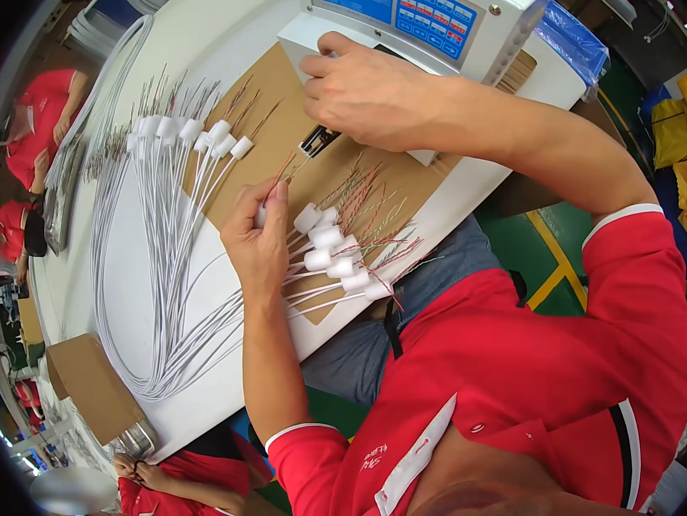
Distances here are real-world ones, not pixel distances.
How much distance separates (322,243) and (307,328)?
0.435ft

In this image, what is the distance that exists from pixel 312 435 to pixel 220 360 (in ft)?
0.642

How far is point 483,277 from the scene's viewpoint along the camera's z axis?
1.410 ft

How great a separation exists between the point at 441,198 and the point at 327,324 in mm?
228

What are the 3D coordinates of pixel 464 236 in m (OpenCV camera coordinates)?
(0.225, -0.039, 0.454)

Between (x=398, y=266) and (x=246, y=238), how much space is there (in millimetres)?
188

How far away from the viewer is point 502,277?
0.457 meters

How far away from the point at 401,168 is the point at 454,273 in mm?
225

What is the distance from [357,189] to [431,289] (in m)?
0.246

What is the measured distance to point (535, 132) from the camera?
0.445ft

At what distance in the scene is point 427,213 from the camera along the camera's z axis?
1.075 ft

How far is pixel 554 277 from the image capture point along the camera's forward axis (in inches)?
36.40

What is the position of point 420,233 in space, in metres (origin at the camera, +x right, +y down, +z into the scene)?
(0.098, -0.031, 0.329)

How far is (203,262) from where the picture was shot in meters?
0.384

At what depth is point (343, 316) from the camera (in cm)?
34.9

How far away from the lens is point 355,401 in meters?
0.516

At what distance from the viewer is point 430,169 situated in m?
0.322

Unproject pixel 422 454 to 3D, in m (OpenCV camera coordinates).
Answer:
(0.068, 0.179, 0.182)
